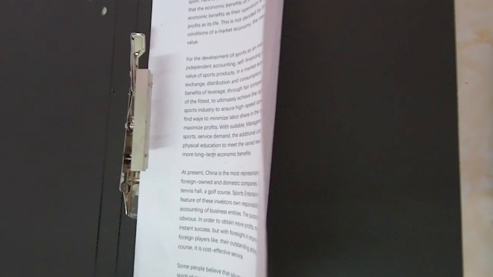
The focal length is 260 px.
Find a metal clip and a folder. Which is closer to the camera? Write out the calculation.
Metal clip: at (139, 93), depth ≈ 18.4 cm
Folder: at (15, 260), depth ≈ 22.5 cm
Depths: 18.4 < 22.5
Closer to the camera: metal clip
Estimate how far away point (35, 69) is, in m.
0.240
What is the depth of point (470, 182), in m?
0.155
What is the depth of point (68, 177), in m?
0.220
